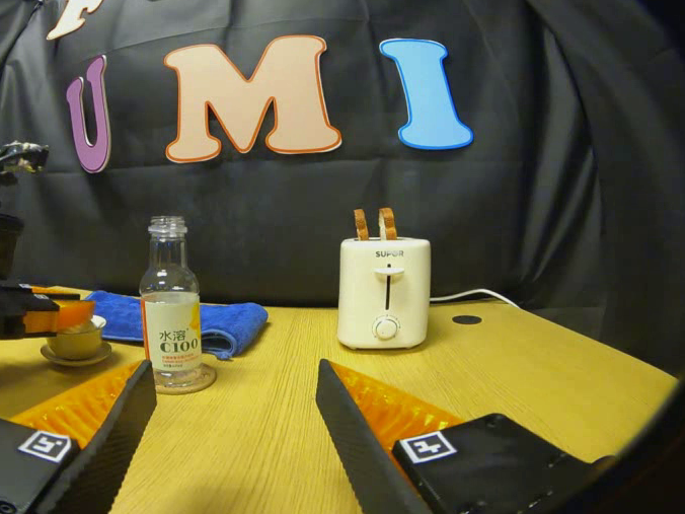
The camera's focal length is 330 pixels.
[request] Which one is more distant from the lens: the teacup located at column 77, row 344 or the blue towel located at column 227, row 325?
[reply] Probably the blue towel.
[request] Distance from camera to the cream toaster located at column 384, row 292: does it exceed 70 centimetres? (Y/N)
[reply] N
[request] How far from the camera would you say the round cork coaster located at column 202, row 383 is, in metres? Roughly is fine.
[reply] That's 0.31 metres.
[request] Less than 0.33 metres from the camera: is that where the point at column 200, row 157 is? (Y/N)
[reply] N
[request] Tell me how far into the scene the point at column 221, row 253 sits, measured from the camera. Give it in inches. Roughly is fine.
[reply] Its depth is about 25 inches.
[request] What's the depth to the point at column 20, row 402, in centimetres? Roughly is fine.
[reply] It's 17 centimetres away.
